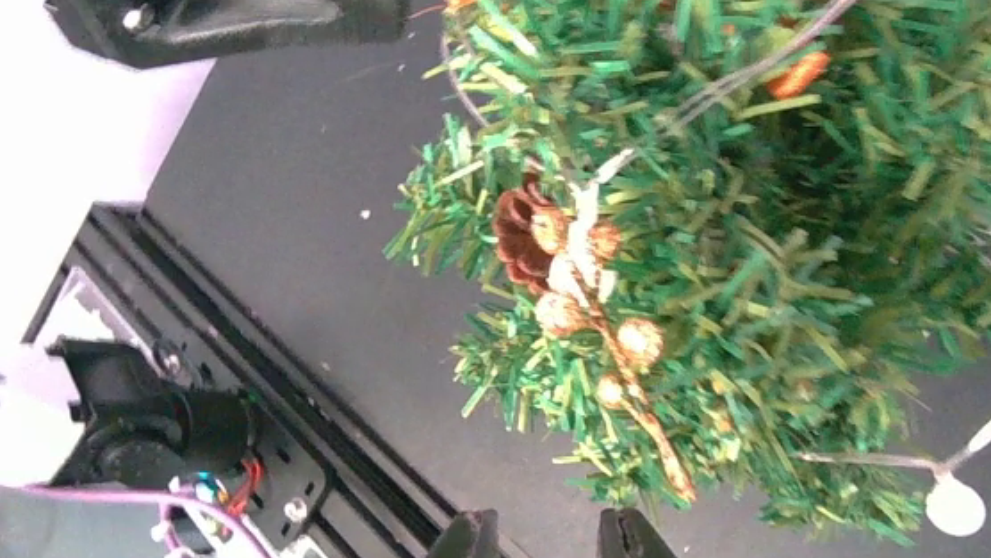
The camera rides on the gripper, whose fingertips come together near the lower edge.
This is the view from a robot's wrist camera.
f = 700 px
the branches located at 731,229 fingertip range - 79 mm
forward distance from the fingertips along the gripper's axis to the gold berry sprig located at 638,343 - 49 mm
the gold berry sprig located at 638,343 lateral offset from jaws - Right by 18 mm
